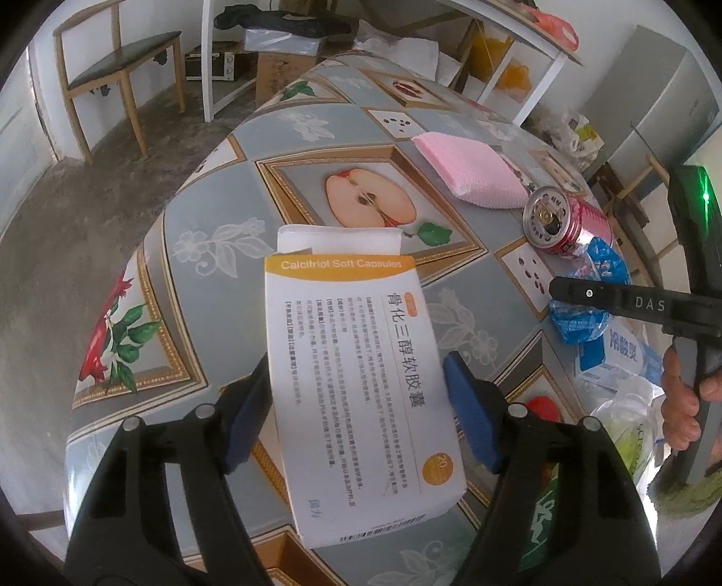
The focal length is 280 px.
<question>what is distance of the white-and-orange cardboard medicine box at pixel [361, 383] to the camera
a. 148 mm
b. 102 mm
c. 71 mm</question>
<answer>b</answer>
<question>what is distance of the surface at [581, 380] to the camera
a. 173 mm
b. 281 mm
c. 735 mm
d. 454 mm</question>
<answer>a</answer>
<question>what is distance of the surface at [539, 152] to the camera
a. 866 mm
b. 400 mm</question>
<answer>b</answer>
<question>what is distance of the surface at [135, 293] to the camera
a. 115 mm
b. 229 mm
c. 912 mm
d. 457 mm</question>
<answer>a</answer>
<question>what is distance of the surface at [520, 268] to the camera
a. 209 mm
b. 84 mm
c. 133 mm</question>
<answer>a</answer>
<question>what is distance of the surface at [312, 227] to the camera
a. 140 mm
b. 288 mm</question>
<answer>a</answer>
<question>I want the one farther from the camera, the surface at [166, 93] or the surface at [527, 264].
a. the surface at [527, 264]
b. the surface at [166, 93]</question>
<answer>b</answer>
